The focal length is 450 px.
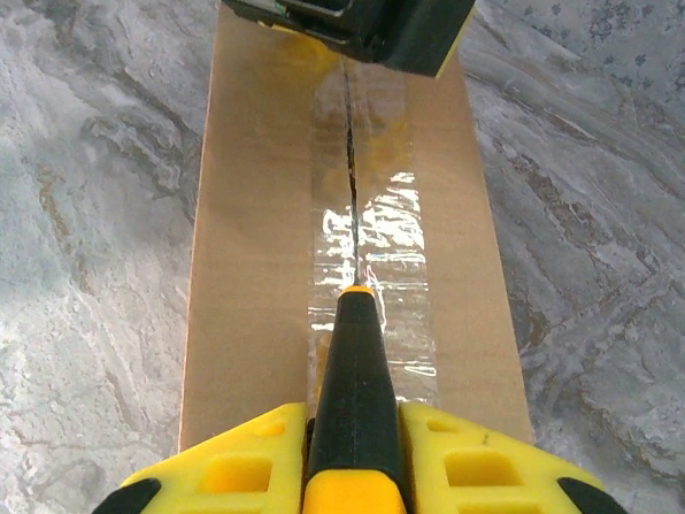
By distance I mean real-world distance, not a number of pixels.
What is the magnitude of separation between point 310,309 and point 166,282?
0.198 m

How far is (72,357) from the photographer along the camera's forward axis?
0.310m

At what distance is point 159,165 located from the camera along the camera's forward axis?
0.383 metres

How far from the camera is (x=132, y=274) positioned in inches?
13.41

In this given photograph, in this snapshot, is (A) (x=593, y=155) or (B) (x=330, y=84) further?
(A) (x=593, y=155)

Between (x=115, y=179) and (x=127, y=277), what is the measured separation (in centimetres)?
8.9

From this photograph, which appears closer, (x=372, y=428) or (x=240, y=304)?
(x=372, y=428)

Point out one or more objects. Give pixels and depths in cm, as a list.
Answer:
- cutter (354, 366): 9.2 cm

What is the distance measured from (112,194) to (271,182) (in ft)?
0.728

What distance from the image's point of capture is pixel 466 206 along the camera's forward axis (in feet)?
0.690

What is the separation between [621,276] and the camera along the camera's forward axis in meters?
0.404

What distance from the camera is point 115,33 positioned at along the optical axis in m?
0.435

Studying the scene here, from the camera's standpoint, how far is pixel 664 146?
0.485 meters

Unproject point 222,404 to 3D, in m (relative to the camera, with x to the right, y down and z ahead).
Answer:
(-0.042, 0.052, 0.158)

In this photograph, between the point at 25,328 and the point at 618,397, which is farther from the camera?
the point at 618,397

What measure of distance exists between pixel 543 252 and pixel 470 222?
0.232 meters

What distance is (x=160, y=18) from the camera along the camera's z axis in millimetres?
452

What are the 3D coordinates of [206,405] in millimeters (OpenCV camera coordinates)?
(-48, 52, 157)
